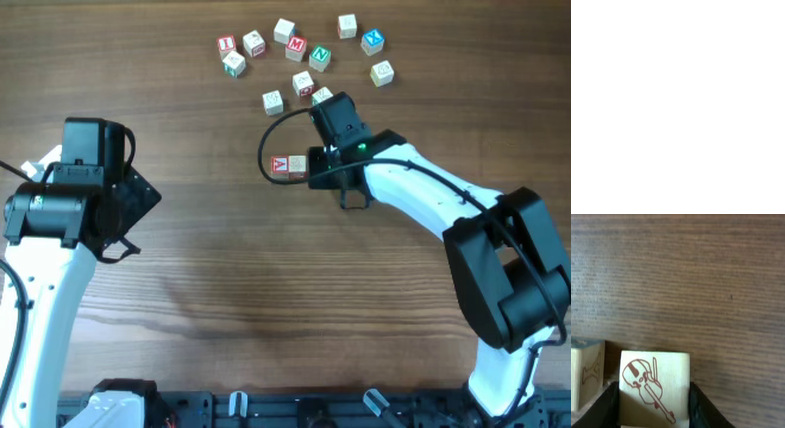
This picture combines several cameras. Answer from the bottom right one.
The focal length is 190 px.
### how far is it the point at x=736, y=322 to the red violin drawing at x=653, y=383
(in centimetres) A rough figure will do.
6 centimetres

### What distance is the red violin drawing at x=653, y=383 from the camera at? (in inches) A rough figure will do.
3 inches

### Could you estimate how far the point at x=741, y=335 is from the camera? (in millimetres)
110 millimetres

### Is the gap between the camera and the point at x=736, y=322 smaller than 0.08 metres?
No

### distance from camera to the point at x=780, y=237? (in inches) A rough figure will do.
4 inches

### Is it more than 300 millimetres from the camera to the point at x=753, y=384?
No

